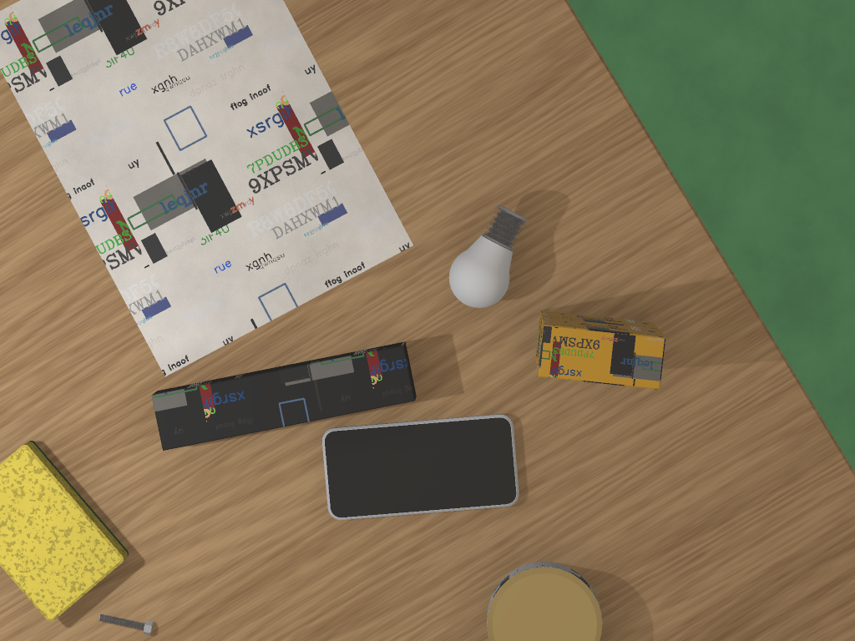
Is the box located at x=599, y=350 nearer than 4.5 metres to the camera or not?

Yes

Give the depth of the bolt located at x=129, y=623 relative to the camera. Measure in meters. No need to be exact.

2.1 metres

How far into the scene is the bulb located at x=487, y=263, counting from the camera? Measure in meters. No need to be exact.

2.1 metres

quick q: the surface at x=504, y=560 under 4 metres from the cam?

Yes

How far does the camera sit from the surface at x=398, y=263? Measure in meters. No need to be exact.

2.1 metres

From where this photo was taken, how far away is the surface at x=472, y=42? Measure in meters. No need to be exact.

2.1 metres

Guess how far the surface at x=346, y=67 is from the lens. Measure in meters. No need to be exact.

2.1 metres

